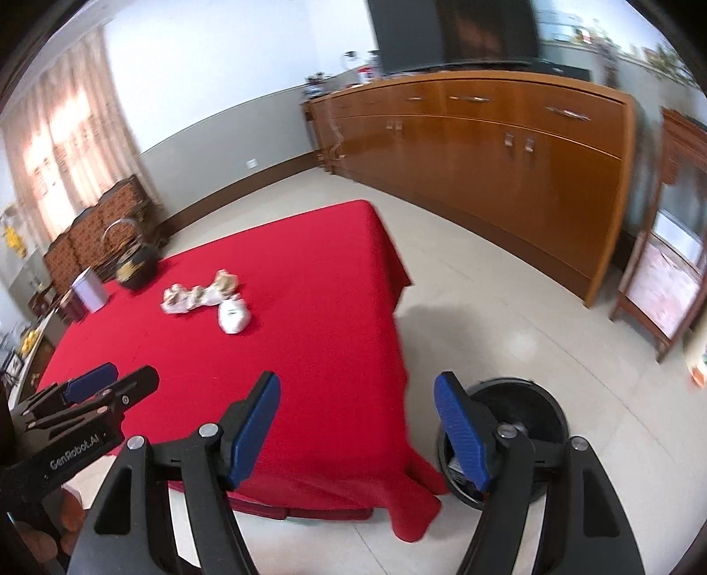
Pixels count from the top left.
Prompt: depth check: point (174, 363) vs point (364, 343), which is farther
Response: point (174, 363)

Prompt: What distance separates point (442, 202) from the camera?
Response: 1319 mm

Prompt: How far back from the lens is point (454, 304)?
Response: 915 mm

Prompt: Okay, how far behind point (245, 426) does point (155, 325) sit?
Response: 341 mm

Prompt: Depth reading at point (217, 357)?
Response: 317 mm

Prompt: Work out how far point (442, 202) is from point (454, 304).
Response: 651 mm

